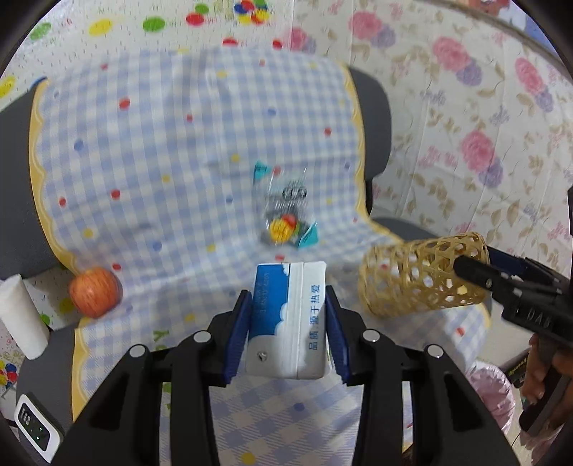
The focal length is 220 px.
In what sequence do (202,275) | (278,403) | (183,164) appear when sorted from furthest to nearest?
1. (202,275)
2. (183,164)
3. (278,403)

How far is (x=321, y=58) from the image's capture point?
0.327 m

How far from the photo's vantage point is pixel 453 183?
45.9cm

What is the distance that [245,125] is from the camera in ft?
0.948

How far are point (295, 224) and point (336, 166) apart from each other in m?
0.148

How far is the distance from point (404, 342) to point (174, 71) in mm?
444

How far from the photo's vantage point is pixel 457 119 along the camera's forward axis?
14.65 inches

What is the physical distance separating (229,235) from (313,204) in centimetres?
17.2

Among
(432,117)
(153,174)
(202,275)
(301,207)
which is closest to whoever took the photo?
(153,174)

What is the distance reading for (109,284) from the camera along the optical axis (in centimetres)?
23.1

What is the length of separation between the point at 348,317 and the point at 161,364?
7.8 centimetres

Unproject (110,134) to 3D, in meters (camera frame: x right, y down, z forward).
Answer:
(-0.212, -0.130, 0.179)

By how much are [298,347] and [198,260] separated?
0.280 meters

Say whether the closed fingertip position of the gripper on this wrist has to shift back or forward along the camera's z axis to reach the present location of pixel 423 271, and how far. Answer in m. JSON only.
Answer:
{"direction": "forward", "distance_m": 0.031}

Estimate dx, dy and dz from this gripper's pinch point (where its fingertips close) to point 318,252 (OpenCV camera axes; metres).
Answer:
(0.054, -0.017, 0.231)

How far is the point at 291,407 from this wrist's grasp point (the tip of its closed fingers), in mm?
109

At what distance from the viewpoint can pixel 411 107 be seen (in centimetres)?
44.0

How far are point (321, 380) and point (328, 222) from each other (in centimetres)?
31.4

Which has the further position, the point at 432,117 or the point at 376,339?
the point at 432,117

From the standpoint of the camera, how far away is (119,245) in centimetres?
24.6

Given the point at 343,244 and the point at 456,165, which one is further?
the point at 456,165

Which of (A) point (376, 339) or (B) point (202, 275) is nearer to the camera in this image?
(A) point (376, 339)

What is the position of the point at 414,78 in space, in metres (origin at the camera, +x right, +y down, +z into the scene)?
(0.340, -0.433, 0.389)

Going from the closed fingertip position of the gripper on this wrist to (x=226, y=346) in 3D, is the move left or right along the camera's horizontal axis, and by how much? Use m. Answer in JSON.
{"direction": "left", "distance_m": 0.021}

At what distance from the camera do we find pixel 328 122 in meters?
0.359

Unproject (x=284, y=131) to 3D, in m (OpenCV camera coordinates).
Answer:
(-0.002, -0.176, 0.323)

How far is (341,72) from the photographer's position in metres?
0.347
